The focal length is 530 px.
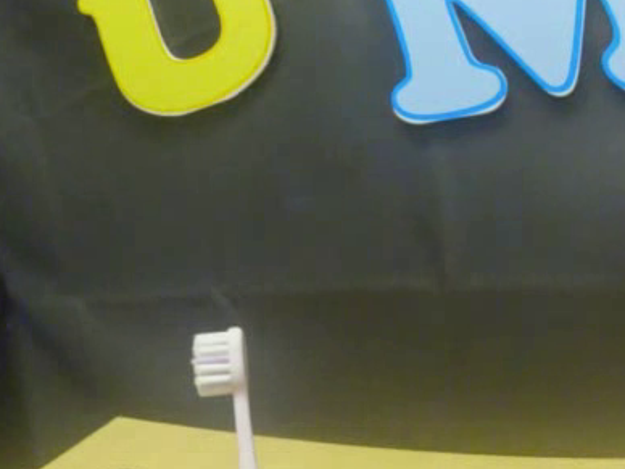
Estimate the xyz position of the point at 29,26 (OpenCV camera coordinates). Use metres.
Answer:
(-0.471, -0.461, 0.771)

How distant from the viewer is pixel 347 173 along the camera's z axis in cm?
54.0

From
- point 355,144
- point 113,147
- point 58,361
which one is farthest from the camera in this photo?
point 58,361

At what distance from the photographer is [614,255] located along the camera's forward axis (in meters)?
0.401

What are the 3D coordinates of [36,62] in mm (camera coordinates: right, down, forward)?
(-448, -368, 767)

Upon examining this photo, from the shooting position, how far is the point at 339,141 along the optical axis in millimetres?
540

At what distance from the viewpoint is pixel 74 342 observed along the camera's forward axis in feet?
2.524

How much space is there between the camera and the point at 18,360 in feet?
2.779

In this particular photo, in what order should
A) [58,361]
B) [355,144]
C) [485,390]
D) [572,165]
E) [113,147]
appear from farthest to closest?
[58,361] → [113,147] → [355,144] → [485,390] → [572,165]

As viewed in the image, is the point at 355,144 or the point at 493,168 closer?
the point at 493,168

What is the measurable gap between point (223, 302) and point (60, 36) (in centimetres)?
57.4

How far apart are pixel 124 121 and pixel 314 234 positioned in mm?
337

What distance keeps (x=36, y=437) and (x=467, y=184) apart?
2.967 ft

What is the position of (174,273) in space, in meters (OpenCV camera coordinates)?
(-0.179, 0.054, 0.663)

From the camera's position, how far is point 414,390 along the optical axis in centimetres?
51.8

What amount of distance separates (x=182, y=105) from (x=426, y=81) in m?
0.313

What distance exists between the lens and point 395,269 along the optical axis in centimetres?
52.0

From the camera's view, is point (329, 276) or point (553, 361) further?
point (329, 276)

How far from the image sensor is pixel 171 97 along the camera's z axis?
2.127 feet

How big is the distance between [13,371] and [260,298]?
1.926 feet

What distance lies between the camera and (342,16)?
0.519m

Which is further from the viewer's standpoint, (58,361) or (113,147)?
(58,361)

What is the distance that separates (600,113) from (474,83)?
0.120 metres
